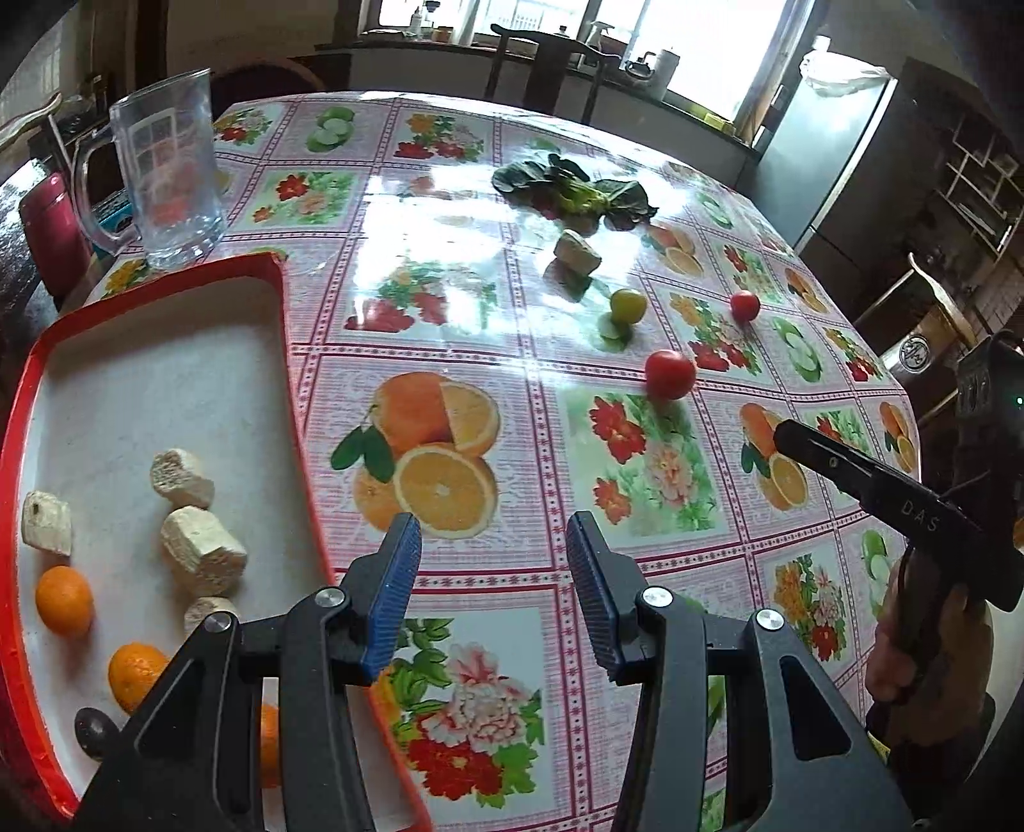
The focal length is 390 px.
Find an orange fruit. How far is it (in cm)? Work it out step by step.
Location: (449, 489)
Endpoints: (395, 491), (496, 491)
Size in the image = 496 - 395 = 101 px
Real size ≈ 4.6 cm
Depth = focal length · real size / size in the image = 390 · 4.6 / 101 = 17.8 cm
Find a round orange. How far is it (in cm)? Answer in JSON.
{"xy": [268, 723], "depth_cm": 8.7}
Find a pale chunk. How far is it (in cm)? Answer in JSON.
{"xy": [208, 559], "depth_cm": 11.0}
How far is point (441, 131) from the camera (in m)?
0.354
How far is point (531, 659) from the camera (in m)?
0.142
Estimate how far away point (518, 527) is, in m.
0.174
